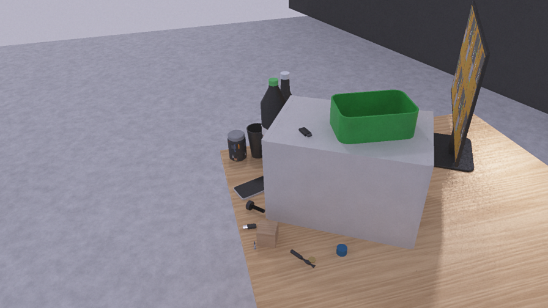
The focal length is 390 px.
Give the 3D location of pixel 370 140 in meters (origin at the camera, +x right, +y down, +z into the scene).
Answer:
(0.238, -0.034, 0.970)

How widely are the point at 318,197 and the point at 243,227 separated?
23.7cm

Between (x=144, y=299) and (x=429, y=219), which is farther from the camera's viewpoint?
(x=144, y=299)

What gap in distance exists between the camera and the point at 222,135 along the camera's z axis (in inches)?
116.06

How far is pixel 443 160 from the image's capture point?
1346mm

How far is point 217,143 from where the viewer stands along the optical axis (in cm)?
285.8

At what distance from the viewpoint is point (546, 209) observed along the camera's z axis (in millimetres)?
1146

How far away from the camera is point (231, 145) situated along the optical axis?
53.37 inches

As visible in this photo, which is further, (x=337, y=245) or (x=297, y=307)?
(x=337, y=245)

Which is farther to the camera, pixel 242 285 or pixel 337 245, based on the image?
pixel 242 285

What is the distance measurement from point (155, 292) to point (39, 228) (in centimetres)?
87.1

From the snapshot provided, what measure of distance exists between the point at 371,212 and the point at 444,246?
8.87 inches

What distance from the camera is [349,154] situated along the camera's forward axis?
936mm

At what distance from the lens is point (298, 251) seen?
1043mm

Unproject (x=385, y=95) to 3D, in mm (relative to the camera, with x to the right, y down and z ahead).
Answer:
(299, -157, 1055)

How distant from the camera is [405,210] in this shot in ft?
3.19

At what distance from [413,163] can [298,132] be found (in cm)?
29.5
